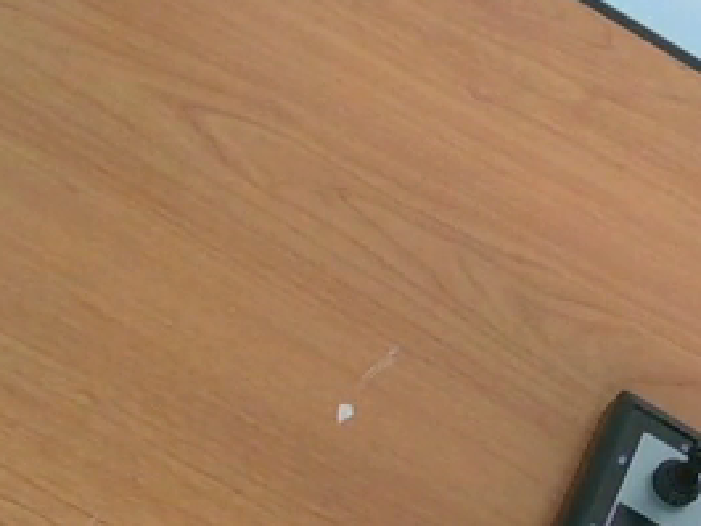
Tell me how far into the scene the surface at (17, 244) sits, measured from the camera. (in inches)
Roughly 14.6 in from the viewpoint.

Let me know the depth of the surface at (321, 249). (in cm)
Roughly 40.0 cm.

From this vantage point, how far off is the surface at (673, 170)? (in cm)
Estimated at 47.9 cm.

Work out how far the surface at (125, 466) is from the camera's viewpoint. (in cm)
It's about 32.9 cm away.

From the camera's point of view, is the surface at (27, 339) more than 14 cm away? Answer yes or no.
yes

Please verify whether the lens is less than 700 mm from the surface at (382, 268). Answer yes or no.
yes

